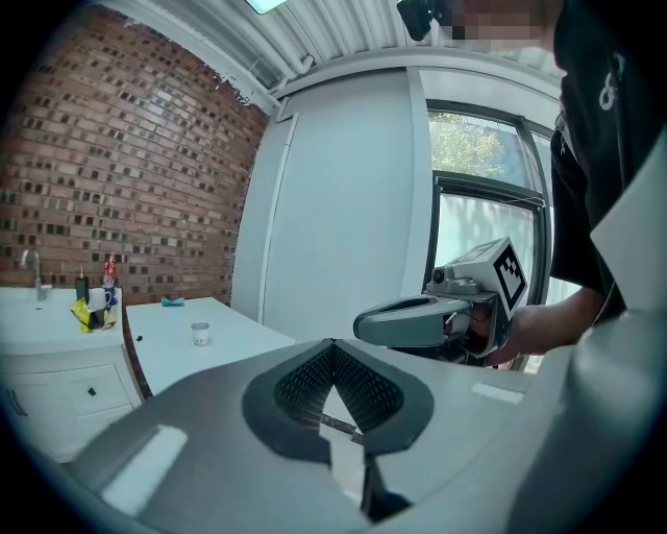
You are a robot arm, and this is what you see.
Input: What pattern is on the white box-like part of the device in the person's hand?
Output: A black and white square marker
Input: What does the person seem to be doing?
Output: Operating a hand-held gripper device
Input: What is the distance between the camera and pixel (x=203, y=340)? Give it in centimeters.
Output: 47.7
Input: Tell me how far into the scene the cup at (x=201, y=335) sits, measured from the camera. Give it in centimeters.
Output: 46.9
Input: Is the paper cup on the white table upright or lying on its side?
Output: The cup is standing upright.
